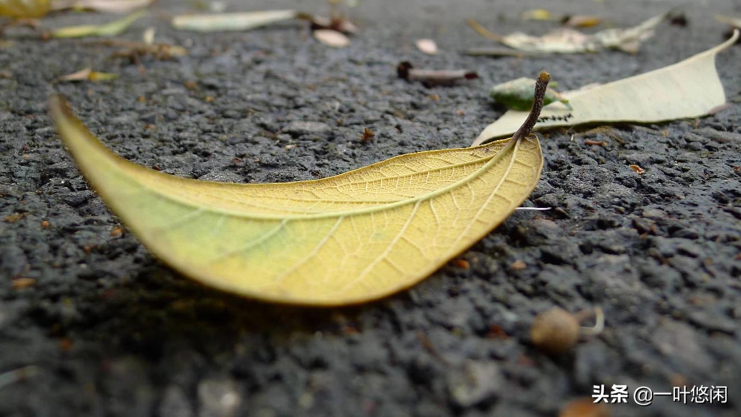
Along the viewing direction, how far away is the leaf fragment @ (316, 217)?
9.4 cm
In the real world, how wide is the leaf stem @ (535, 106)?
0.2 cm
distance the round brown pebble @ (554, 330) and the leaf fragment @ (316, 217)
3.8 cm
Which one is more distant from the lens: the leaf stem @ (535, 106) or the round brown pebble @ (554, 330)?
the leaf stem
